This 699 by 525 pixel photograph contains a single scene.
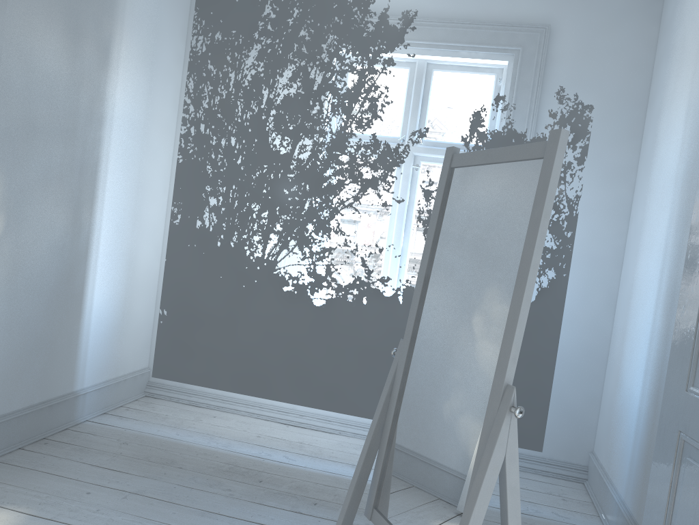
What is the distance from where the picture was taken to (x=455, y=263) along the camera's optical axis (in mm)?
1678

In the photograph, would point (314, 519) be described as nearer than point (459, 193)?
No

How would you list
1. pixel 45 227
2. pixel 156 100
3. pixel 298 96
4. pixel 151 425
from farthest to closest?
pixel 156 100 > pixel 151 425 > pixel 298 96 > pixel 45 227

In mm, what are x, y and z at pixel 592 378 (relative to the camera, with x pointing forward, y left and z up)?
(3439, -1379, -594)

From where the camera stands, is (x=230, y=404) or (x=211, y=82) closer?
(x=211, y=82)

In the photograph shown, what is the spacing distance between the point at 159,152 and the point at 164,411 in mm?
1600

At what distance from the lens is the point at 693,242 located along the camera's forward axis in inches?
69.6

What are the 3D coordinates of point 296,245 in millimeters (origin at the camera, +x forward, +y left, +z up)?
(3230, 282, 152)

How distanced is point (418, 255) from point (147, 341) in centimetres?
184

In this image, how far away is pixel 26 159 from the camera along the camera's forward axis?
2699 mm

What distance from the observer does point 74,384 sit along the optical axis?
10.7 feet

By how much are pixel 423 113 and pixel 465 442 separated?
2619 mm

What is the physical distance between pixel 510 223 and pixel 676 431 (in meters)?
0.81

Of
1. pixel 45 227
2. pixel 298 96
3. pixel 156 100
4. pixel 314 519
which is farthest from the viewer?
pixel 156 100

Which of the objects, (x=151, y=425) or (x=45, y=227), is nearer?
(x=45, y=227)

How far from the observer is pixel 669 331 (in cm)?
245

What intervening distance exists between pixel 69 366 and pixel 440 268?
7.65ft

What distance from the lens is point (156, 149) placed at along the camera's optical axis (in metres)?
3.73

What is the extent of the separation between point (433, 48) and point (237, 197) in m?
1.45

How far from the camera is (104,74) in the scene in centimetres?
315

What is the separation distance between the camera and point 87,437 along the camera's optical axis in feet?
10.2

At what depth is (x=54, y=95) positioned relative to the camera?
282 cm

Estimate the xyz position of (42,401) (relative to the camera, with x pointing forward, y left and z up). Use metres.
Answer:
(3.03, 1.54, -0.64)
